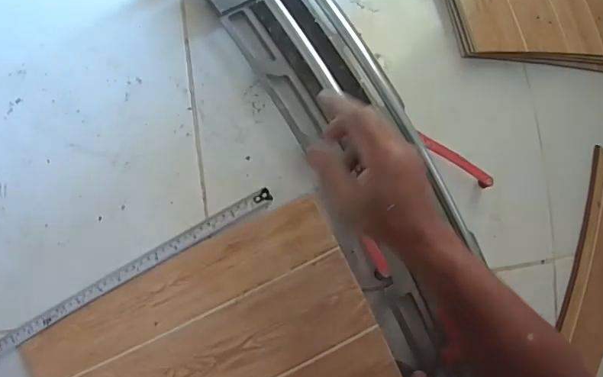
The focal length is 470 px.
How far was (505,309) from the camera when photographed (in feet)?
1.260

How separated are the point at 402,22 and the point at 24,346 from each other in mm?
675

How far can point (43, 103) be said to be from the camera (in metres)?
0.526

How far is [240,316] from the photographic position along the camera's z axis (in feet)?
1.704

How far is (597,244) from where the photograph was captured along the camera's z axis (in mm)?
667

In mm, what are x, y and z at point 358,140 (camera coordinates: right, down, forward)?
(50, -43, 413)

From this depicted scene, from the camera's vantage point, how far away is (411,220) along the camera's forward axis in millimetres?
408

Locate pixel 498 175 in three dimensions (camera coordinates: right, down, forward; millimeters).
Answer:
(291, -27, 652)

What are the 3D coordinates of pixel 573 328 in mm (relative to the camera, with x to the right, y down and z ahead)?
(444, 199, 638)

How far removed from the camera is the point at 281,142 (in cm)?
57.8

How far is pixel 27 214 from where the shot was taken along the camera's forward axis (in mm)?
504

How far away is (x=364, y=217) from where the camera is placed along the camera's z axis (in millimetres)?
421

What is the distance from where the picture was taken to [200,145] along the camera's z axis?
56.1cm
